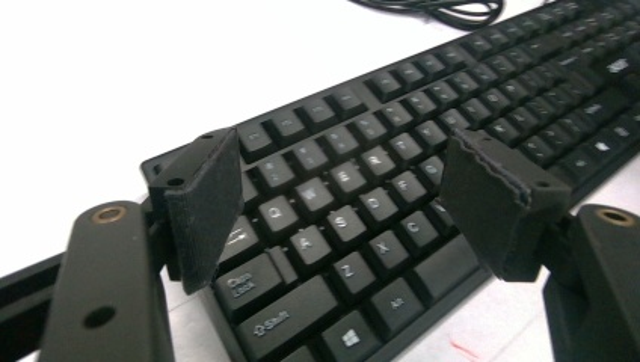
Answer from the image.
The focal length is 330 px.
> In the real world, how wide is the letter key located at (347, 162)?
1.2 centimeters
